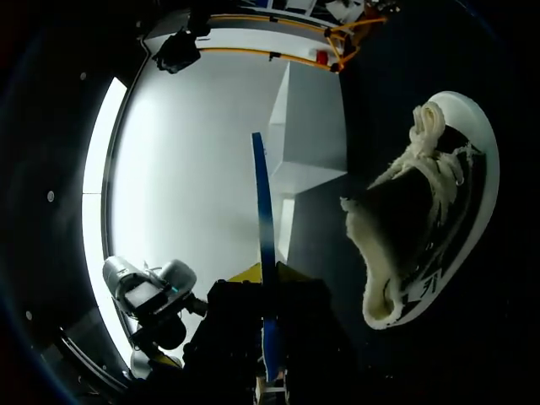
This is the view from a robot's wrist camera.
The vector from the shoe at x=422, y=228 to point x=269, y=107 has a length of 1.78 m.
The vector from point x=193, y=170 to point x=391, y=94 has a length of 1.57 m.
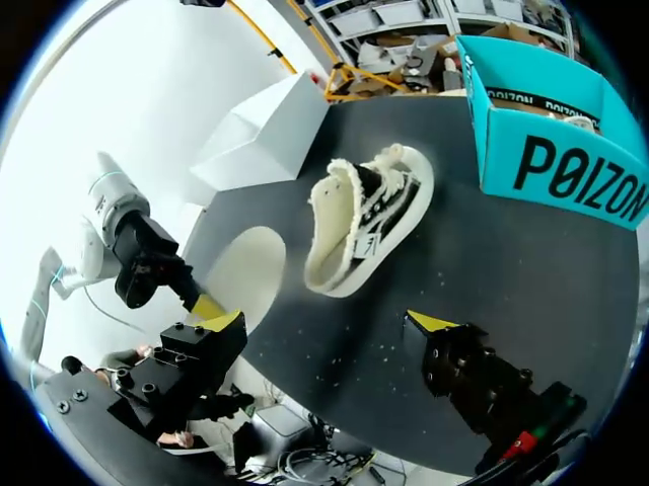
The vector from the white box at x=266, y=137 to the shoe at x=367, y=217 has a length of 0.29 m.
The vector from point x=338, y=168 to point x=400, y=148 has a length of 0.10 m.
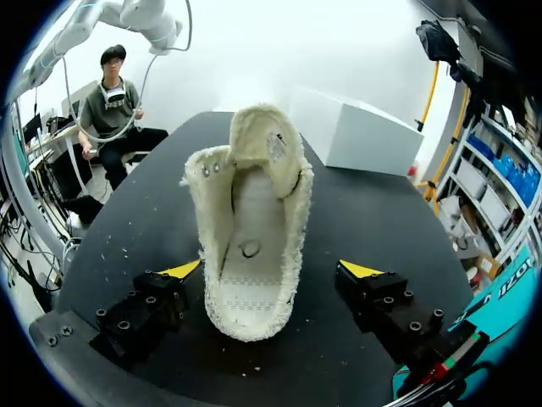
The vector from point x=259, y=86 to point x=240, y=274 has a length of 1.50 m.
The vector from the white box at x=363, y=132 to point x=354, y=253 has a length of 0.25 m.
